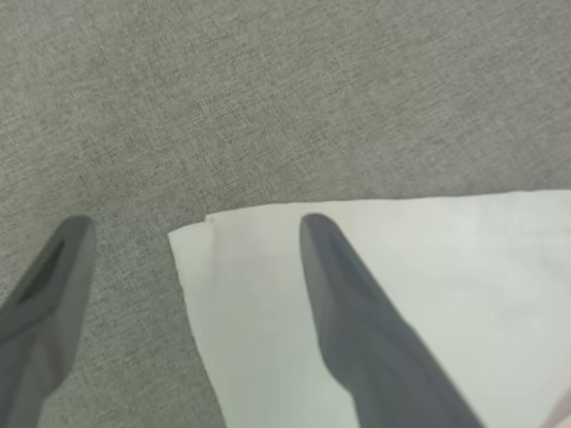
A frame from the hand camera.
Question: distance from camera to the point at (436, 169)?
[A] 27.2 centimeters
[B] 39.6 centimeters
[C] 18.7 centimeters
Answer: C

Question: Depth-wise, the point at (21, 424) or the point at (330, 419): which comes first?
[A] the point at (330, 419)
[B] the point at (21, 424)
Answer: B

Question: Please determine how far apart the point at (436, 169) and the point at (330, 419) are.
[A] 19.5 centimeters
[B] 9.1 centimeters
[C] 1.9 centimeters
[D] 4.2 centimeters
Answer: B

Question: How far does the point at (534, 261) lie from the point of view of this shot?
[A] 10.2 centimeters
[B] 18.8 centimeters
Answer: B

